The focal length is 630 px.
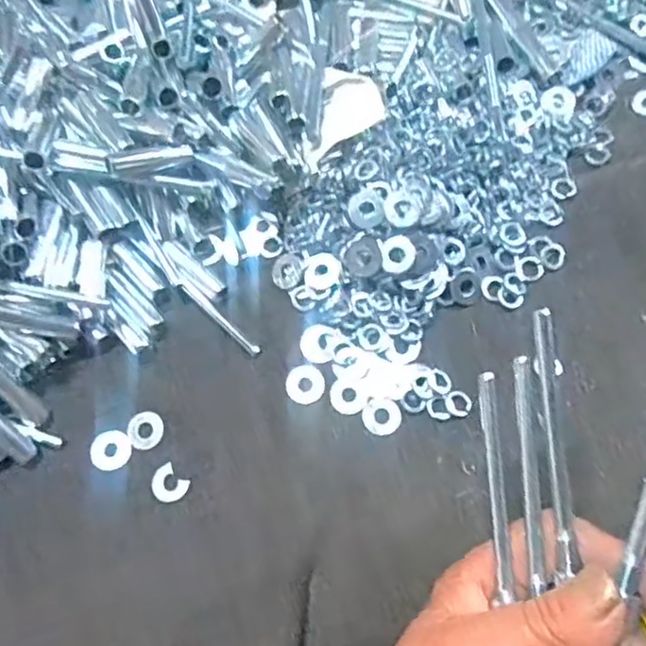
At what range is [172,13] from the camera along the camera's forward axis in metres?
0.373

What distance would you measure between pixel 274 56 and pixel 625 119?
0.204 metres

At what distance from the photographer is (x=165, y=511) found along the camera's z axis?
0.297m

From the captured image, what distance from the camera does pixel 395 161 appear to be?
32.8 cm

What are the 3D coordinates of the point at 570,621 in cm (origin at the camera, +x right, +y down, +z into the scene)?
(7.7, 9.3, 19.8)

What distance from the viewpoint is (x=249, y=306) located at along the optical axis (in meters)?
0.333

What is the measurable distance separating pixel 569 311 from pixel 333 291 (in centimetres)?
12.1

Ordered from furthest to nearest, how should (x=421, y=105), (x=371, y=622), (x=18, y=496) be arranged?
(x=421, y=105) > (x=18, y=496) > (x=371, y=622)

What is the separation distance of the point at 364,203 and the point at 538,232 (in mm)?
97

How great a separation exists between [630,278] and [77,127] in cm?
30.5

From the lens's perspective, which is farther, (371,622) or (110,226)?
(110,226)

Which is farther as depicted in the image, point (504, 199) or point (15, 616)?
point (504, 199)

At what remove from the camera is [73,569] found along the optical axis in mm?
292

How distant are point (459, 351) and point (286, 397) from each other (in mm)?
90

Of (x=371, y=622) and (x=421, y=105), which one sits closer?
(x=371, y=622)

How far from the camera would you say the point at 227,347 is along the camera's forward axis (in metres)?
0.328

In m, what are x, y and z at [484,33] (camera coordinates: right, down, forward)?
(0.095, -0.172, 0.375)

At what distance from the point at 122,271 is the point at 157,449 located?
0.310 feet

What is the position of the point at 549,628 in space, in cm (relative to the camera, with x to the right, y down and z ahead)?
(7.1, 9.6, 19.9)

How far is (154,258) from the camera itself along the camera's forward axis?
33.5 centimetres

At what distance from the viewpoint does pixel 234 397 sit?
0.320 metres

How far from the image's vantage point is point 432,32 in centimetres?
38.5

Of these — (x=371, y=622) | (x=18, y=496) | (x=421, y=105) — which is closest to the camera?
(x=371, y=622)
